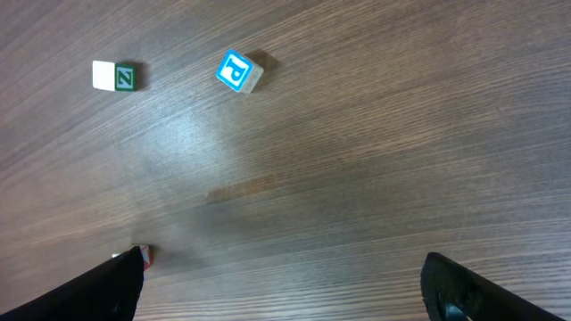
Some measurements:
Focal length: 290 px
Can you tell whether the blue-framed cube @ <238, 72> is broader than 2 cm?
Yes.
